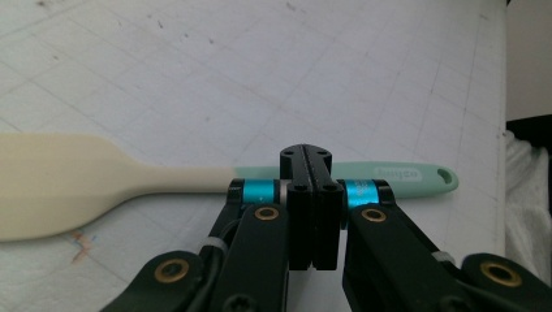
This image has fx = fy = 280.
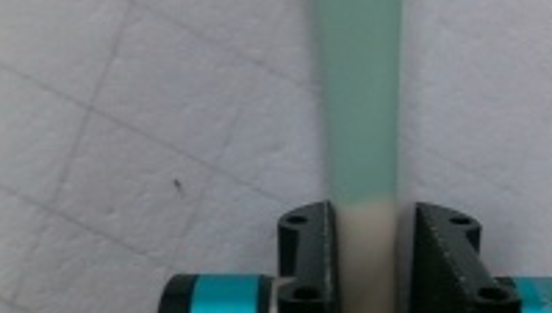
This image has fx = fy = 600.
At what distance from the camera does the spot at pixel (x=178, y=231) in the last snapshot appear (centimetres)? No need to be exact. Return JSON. {"result_cm": 11}
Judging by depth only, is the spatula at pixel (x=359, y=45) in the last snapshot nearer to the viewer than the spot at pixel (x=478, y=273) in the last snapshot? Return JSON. {"result": false}
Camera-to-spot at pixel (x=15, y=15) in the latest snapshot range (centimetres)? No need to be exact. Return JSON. {"result_cm": 11}
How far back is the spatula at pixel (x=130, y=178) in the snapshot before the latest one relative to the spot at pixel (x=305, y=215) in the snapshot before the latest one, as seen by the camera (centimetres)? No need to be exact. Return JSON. {"result_cm": 3}
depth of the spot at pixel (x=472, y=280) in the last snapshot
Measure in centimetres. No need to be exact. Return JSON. {"result_cm": 7}
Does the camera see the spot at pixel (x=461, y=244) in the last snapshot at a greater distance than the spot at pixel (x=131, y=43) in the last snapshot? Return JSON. {"result": false}
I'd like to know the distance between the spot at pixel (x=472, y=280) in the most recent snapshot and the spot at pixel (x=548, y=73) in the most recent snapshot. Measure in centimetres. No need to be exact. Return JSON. {"result_cm": 5}
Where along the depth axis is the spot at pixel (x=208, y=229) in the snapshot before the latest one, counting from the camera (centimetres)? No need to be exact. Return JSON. {"result_cm": 11}
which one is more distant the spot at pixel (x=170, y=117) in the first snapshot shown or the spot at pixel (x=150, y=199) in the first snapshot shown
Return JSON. {"result": "spot at pixel (x=170, y=117) in the first snapshot shown"}
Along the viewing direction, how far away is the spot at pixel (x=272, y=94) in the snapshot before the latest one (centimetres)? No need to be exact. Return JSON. {"result_cm": 15}
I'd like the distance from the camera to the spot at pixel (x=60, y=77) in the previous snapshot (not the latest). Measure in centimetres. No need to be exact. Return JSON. {"result_cm": 13}
